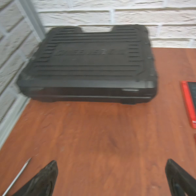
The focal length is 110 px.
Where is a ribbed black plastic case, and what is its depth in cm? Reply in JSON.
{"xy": [87, 65], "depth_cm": 29.4}
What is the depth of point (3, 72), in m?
0.334
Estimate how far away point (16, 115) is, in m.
0.370
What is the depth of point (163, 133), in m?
0.262
